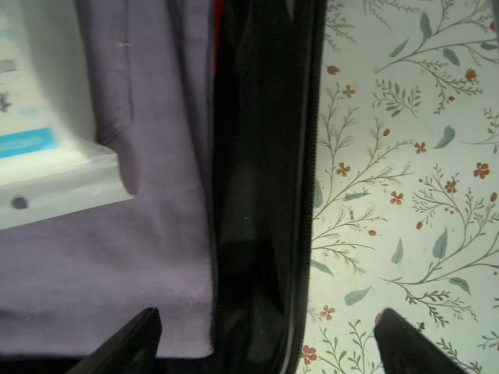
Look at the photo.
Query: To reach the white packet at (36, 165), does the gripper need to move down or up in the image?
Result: Up
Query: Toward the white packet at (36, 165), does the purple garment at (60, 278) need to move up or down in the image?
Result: Up
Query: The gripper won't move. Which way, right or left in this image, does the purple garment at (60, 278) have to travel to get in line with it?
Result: Right
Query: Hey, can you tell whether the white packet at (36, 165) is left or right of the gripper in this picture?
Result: Left
